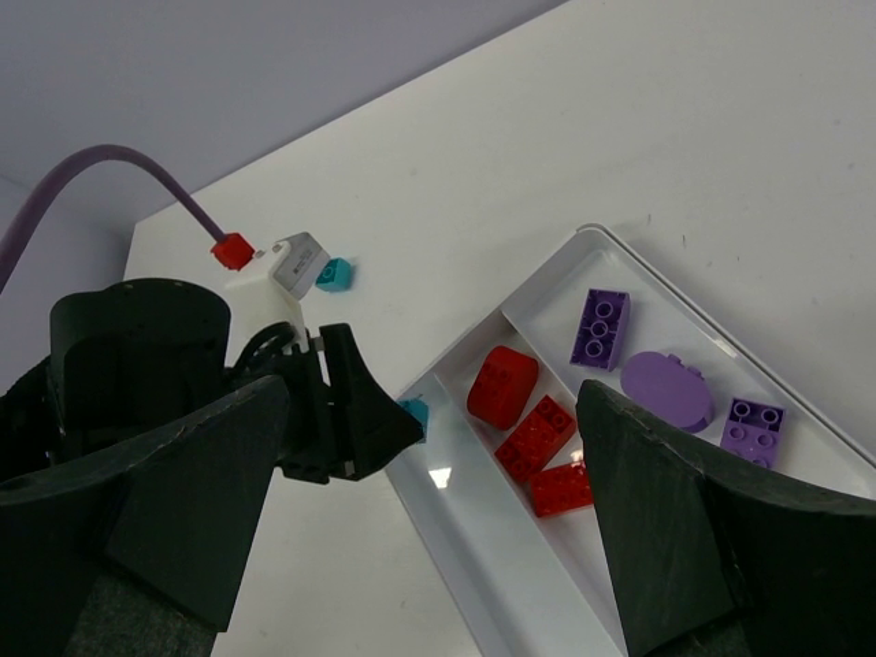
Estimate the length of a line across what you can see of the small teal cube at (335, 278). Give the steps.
True size ≈ 3.8 cm
Endpoints: (329, 290), (345, 260)
Size in the image = sqrt((345 - 329)^2 + (290 - 260)^2) = 34 px
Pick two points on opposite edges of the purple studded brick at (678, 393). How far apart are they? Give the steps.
True size ≈ 6.4 cm
Endpoints: (628, 361), (712, 415)
Size in the image = sqrt((712 - 628)^2 + (415 - 361)^2) = 100 px
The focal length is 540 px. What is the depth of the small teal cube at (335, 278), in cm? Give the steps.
Depth = focal length * true size / size in the image = 540 * 3.8 / 34 = 60.4 cm
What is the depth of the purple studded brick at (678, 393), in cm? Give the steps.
Depth = focal length * true size / size in the image = 540 * 6.4 / 100 = 34.6 cm
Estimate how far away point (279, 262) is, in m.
0.316
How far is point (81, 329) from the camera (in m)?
0.211
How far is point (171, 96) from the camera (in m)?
0.688
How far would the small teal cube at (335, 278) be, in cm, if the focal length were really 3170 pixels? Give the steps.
Depth = focal length * true size / size in the image = 3170 * 3.8 / 34 = 354.3 cm
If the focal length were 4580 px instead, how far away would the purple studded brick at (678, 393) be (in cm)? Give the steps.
Depth = focal length * true size / size in the image = 4580 * 6.4 / 100 = 293.1 cm
